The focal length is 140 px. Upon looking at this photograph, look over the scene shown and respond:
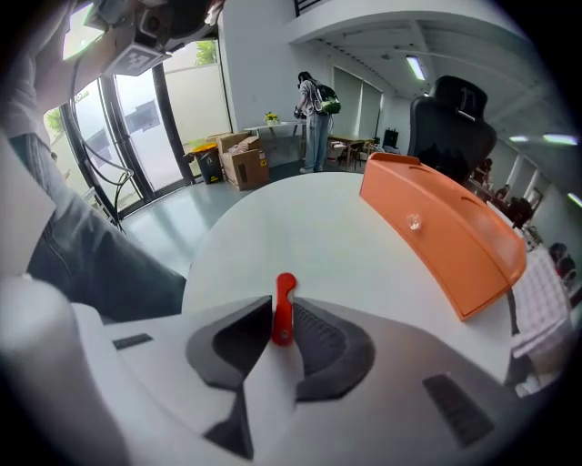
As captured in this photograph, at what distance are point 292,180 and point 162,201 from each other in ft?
8.178

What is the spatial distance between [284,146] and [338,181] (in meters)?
2.420

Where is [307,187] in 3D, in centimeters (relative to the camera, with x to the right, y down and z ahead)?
(4.5, -8.7, 26.2)

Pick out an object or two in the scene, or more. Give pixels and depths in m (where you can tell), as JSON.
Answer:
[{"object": "white round table", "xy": [336, 246], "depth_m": 0.152}, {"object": "red utility knife", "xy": [285, 289]}]

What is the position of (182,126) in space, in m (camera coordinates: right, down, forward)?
(-1.538, -1.592, 1.459)

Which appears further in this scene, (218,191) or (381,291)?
(218,191)

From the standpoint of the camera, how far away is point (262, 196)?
0.256 metres

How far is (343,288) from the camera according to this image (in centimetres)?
11.7

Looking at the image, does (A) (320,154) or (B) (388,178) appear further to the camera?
(A) (320,154)

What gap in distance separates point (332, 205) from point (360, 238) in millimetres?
78

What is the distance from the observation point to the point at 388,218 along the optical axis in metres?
0.165

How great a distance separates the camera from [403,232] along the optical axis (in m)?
0.144

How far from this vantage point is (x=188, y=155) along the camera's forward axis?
5.383 feet

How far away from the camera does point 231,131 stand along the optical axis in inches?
75.95

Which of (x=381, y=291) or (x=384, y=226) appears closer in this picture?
(x=381, y=291)

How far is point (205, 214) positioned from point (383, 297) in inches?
66.83

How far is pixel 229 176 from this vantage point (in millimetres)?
1805

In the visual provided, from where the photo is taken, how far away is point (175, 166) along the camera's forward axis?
5.764 ft
